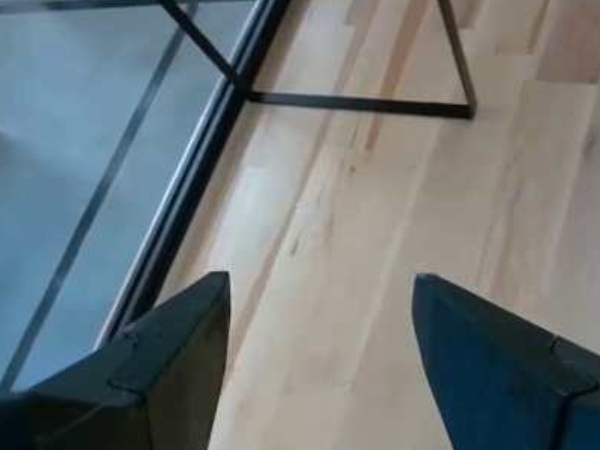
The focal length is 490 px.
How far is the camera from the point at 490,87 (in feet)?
1.115

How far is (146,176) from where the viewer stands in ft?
5.915

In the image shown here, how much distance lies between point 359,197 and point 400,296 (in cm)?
7.8

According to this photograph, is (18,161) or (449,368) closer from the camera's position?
(449,368)

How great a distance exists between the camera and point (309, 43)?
432 mm

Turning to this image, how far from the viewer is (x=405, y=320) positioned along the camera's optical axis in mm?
306

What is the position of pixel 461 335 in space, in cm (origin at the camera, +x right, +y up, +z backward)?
(2.8, -1.9, -8.6)

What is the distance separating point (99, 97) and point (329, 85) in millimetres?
1996

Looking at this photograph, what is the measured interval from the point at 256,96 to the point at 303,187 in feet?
0.366

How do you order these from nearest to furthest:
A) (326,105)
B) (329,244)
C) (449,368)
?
(449,368), (329,244), (326,105)

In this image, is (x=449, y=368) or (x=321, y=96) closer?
(x=449, y=368)

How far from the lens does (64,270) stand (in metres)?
1.812

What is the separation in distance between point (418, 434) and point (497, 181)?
0.160 meters

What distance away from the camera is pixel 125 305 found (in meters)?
0.396

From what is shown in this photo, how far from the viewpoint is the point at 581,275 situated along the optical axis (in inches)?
10.74

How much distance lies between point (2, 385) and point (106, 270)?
56.5cm

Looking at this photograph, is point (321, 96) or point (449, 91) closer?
point (449, 91)

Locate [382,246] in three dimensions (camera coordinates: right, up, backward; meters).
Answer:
(0.055, -0.014, -0.331)

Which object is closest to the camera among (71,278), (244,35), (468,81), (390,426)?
(390,426)

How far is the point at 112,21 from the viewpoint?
232.0 cm

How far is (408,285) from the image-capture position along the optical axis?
0.313 metres

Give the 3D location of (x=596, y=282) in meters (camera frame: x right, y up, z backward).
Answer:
(0.160, -0.031, -0.268)

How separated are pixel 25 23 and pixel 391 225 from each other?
3127mm
